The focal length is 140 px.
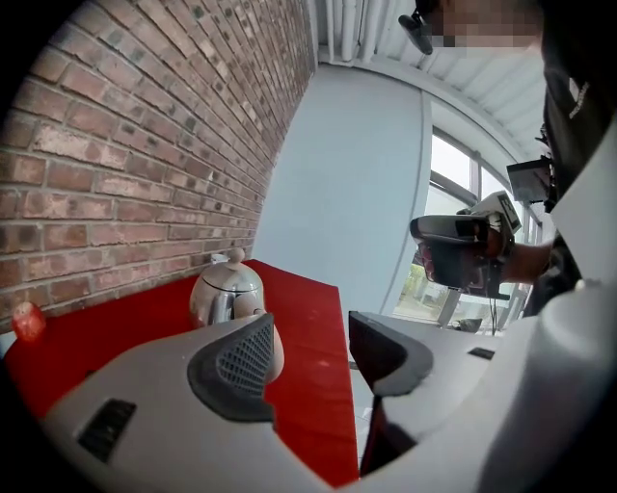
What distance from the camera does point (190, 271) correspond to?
486 millimetres

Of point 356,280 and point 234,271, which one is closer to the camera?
point 234,271

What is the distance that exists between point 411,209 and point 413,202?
54 mm

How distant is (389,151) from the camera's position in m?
0.896

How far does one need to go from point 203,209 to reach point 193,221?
0.219 feet

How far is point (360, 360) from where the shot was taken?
0.073 metres

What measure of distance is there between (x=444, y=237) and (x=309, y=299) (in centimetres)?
57.6

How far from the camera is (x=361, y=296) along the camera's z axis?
98.7cm

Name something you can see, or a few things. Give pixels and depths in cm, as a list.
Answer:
- kettle (224, 289): 17.1 cm

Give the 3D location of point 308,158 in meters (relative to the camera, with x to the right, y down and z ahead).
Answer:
(-0.024, -0.611, 0.945)

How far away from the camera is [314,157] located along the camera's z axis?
0.941 meters

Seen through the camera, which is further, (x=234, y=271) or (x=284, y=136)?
(x=284, y=136)

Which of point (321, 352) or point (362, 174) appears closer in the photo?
point (321, 352)

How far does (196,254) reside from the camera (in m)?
0.506

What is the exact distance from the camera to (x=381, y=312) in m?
0.973

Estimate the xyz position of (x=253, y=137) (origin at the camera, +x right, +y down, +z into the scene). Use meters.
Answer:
(-0.295, -0.543, 0.610)

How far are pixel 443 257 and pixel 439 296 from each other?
1.769 metres

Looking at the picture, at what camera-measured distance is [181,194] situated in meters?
0.367
